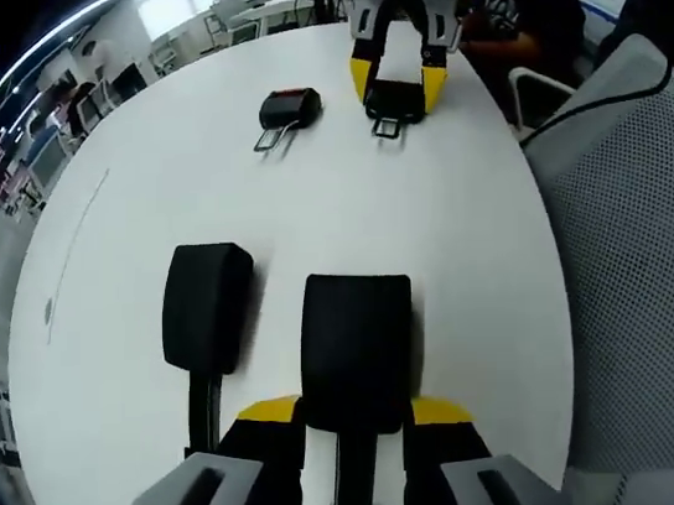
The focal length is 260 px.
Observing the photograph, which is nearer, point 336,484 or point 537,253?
point 336,484

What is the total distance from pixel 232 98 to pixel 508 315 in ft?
1.152

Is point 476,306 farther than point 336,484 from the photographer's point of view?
Yes

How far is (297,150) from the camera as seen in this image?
7.78 inches

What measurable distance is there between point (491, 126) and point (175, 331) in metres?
0.291

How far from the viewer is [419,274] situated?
0.465 ft

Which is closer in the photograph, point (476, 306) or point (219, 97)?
point (476, 306)

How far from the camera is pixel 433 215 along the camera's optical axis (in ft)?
0.514

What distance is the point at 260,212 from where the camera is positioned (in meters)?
0.175

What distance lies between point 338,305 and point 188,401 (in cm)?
11.5

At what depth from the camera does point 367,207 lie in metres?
0.165

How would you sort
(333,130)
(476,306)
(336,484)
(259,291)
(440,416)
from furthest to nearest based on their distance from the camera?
(333,130)
(259,291)
(476,306)
(336,484)
(440,416)

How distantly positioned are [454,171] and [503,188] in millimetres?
40

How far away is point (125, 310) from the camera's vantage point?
6.23 inches

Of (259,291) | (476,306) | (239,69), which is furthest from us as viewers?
(239,69)

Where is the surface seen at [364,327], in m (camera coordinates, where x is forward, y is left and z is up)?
(0.102, -0.011, -0.030)

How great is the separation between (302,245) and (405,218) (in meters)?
0.066

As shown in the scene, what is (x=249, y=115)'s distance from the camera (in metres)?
0.236

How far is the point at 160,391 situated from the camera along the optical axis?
0.128 meters

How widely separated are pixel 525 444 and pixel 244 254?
200mm

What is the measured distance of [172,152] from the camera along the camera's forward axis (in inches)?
9.19

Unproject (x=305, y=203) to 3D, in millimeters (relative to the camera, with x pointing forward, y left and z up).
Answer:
(173, 21, 33)

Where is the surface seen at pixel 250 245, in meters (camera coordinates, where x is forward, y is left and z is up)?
(0.164, 0.056, 0.005)
